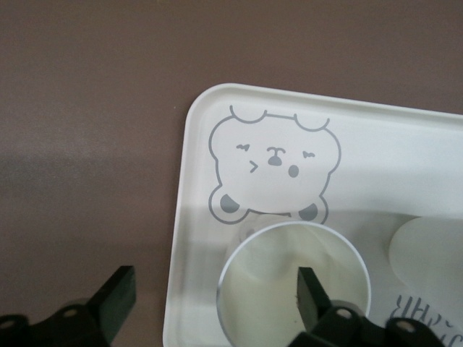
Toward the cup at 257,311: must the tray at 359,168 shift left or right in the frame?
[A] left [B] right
A
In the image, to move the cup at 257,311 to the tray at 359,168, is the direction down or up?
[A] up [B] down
A
